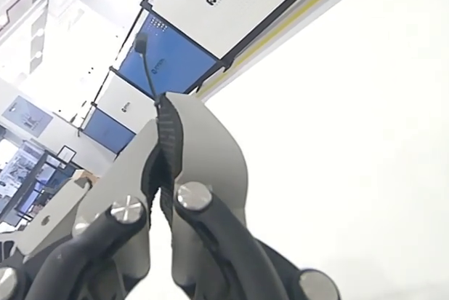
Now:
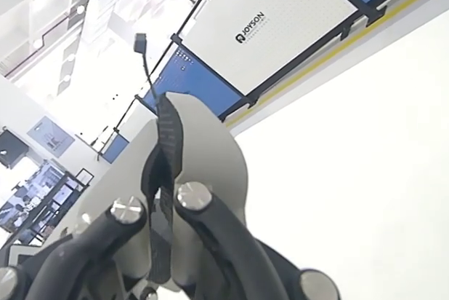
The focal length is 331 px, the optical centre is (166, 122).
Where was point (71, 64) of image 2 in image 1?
[41, 39]
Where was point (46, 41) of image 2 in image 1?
[11, 16]
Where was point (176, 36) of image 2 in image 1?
[146, 1]
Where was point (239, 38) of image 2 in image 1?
[210, 1]
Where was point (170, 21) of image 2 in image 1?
out of view
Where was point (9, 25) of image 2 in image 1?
out of view
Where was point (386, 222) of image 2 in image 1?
[343, 175]
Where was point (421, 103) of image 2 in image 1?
[377, 54]
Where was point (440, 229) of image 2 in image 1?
[390, 179]
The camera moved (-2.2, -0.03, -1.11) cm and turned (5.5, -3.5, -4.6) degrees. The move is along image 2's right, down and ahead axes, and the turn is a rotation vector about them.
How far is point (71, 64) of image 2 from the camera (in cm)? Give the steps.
Match in image 1: (41, 39)
Lens distortion: small
With the camera's turn undone = (41, 39) rotated by (-5.5, 3.5, 4.6) degrees = (71, 65)
Parallax in y = 65 - 64 = 1 px, too small to triangulate
Depth: about 750.3 cm
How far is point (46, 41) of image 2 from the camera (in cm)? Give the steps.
Match in image 1: (11, 16)
Lens distortion: small
With the camera's turn undone = (11, 16) rotated by (-5.5, 3.5, 4.6) degrees = (46, 42)
Parallax in y = 42 - 41 = 1 px, too small to triangulate
Depth: about 729.6 cm
